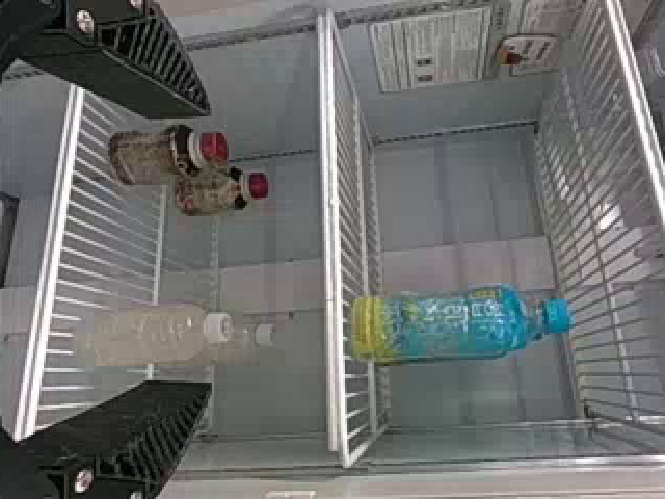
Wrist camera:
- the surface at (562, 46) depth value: 545mm
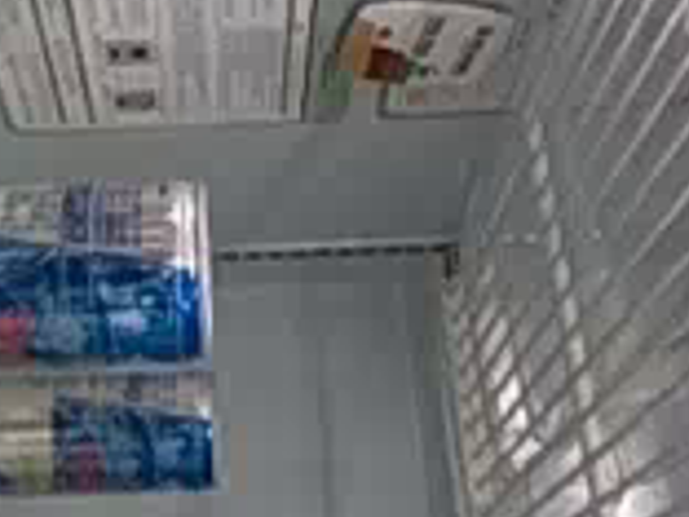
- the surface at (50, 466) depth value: 383mm
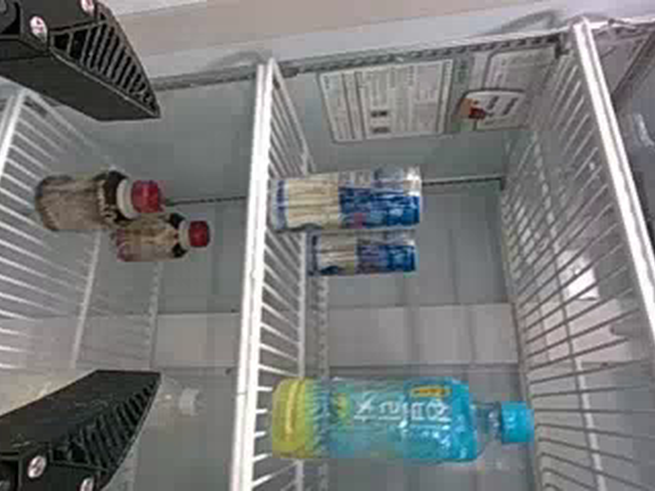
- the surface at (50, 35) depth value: 120mm
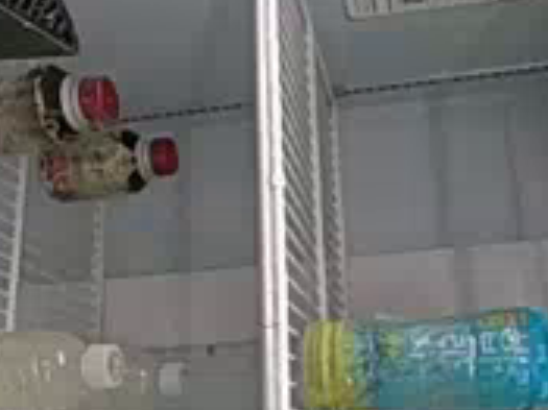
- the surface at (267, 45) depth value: 452mm
